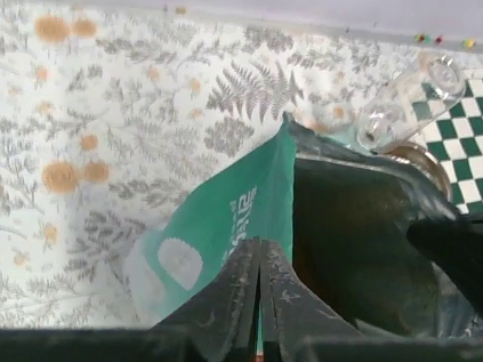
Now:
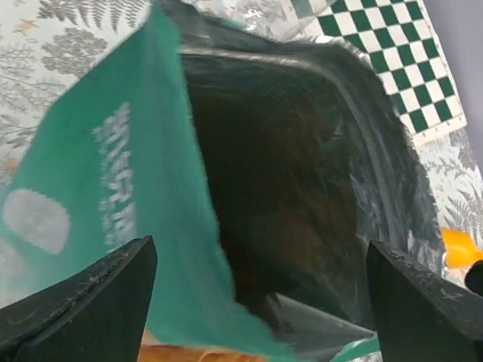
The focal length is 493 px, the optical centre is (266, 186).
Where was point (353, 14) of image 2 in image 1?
[470, 119]
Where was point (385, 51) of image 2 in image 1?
out of view
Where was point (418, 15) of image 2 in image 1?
out of view
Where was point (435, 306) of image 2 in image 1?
on the gripper
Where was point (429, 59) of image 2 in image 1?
out of view
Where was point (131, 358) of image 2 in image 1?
on the gripper
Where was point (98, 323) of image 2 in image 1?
on the gripper
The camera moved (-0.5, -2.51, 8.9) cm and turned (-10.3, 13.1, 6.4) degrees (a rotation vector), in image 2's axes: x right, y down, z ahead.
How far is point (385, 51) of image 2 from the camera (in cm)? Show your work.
Same point in image 1: out of view, so can't triangulate
Depth ≈ 81.3 cm
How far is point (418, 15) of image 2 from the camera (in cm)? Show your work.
Same point in image 1: out of view, so can't triangulate
Depth ≈ 88.6 cm
